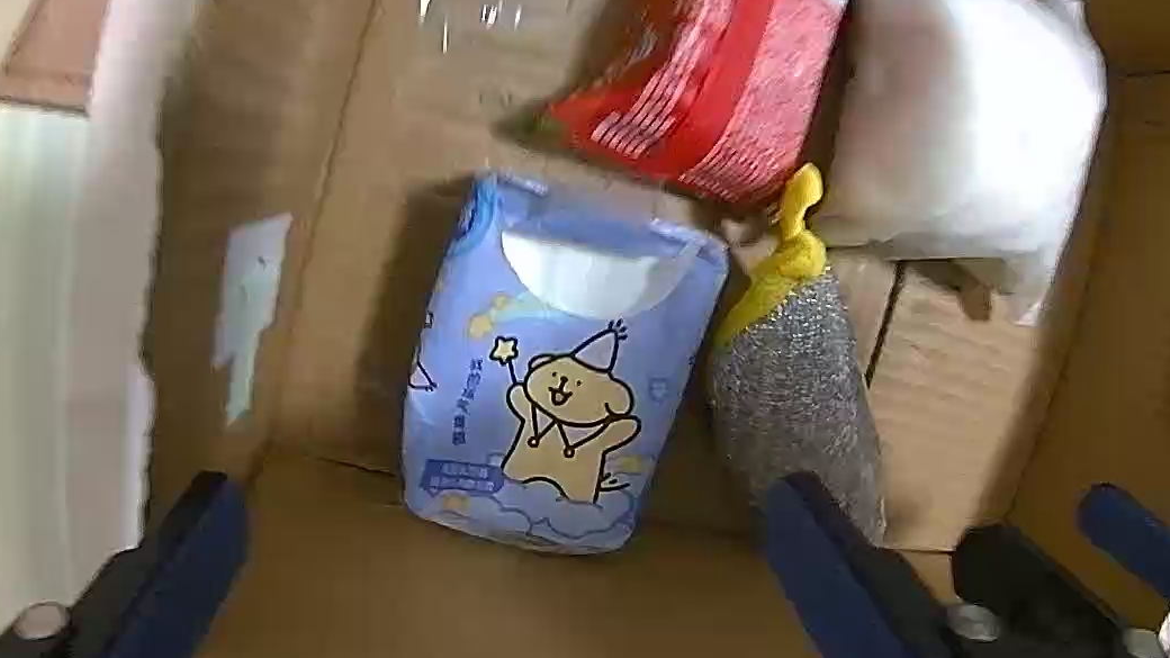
After rotating the image 360 degrees, does the blue tissue pack at x=563, y=327 appear to the left of the white plastic-wrapped pillow pack at x=975, y=89? Answer: yes
Reading the photo row by row from the top, which of the white plastic-wrapped pillow pack at x=975, y=89 or the blue tissue pack at x=563, y=327 would you reach first? Answer: the white plastic-wrapped pillow pack
From the camera's view, the space between the white plastic-wrapped pillow pack at x=975, y=89 and the blue tissue pack at x=563, y=327 lies on which side of the white plastic-wrapped pillow pack at x=975, y=89, right or left? Answer: left
To tow the cardboard box at x=369, y=125 closer to the centre of the photo, which side of it should the rope be tied to, right or left? Answer: right
